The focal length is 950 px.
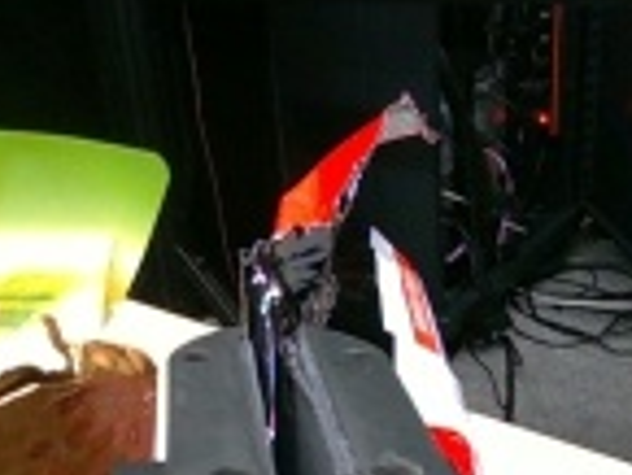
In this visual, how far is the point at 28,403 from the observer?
5.85 inches

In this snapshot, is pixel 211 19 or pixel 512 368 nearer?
pixel 211 19

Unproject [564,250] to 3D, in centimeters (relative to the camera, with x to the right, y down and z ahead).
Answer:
(50.8, 3.2, 206.3)

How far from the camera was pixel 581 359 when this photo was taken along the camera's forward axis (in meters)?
1.771

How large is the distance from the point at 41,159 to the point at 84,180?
0.045 ft

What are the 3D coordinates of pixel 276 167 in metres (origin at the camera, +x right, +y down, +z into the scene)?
(-0.071, -0.117, 1.652)

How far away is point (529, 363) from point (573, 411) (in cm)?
16.9

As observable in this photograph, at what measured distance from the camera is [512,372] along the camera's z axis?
1.708 metres

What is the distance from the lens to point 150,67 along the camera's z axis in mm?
1398

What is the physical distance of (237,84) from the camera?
1.545 m

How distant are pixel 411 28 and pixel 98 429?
1.427 meters

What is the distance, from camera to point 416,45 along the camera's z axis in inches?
60.72

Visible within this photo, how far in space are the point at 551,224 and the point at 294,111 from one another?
0.642 m

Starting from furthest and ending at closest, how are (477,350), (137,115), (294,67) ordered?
(477,350) > (294,67) > (137,115)

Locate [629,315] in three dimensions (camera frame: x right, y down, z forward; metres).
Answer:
(0.590, 0.154, 1.888)

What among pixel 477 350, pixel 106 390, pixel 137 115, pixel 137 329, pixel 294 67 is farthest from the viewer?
pixel 477 350

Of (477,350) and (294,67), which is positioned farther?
(477,350)

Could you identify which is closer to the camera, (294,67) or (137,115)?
(137,115)

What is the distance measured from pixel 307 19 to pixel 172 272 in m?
0.467

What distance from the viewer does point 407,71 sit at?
5.126ft

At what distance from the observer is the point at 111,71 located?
1389 millimetres

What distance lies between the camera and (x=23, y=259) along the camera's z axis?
25.6 cm

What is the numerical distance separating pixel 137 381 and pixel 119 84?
1273 millimetres
